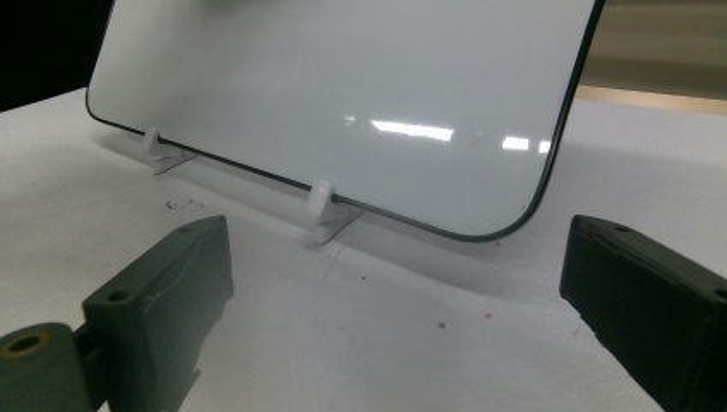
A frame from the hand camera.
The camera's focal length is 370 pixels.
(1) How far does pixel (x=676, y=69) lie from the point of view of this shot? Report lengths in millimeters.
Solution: Around 1155 millimeters.
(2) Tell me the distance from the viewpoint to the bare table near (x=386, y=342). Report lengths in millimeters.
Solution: Around 162 millimeters.
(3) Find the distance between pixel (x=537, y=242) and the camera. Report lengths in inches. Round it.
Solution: Around 8 inches.
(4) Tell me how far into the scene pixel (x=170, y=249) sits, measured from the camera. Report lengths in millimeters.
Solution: Around 76 millimeters.
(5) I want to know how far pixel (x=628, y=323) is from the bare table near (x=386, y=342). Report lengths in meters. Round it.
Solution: Around 0.10 meters.
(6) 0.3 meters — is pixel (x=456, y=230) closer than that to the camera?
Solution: Yes.
